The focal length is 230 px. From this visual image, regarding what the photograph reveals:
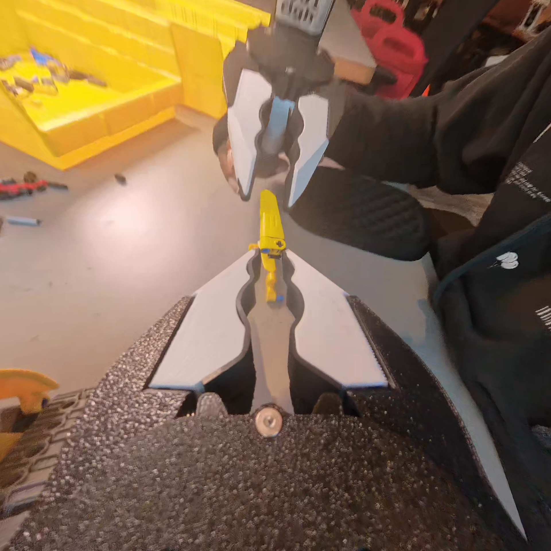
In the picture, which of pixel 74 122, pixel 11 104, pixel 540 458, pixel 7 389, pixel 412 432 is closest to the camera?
pixel 412 432

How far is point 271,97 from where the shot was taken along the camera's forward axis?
0.544 feet

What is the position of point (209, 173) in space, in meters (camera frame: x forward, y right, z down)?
(0.299, -0.086, -0.132)

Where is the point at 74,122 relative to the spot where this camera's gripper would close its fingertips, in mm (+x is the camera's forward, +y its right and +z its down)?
(72, -196, -135)

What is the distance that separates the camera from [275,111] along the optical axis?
0.640ft

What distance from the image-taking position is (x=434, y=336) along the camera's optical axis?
0.224 metres

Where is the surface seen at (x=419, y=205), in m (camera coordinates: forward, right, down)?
(0.308, 0.192, -0.093)

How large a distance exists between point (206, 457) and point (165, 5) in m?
0.721

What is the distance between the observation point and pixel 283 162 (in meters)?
0.319

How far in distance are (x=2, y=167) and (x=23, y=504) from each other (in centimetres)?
32.5

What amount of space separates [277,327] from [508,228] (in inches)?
8.58

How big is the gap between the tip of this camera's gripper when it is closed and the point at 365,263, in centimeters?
14.9

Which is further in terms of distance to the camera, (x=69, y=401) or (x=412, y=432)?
(x=69, y=401)

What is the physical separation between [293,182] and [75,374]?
19.5 cm

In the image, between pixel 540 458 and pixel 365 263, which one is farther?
pixel 365 263

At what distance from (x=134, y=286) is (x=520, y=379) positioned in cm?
30.0

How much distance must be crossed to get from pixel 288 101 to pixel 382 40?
2.884 ft

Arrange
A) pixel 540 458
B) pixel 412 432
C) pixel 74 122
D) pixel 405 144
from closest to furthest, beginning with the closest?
pixel 412 432 < pixel 540 458 < pixel 74 122 < pixel 405 144

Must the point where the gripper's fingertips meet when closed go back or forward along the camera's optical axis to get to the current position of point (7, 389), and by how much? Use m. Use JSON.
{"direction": "back", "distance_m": 0.054}

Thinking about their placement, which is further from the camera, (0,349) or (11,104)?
(11,104)

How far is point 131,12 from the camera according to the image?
28.5cm

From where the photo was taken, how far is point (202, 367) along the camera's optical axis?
2.67 inches

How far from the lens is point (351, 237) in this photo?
0.868 ft

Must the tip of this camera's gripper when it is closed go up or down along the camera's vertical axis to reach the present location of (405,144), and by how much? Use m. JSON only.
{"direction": "up", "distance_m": 0.154}

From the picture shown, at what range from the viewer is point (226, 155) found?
0.647ft

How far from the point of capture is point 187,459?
4.6 centimetres

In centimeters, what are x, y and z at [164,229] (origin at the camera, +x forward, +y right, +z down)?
(23.6, -11.4, -4.7)
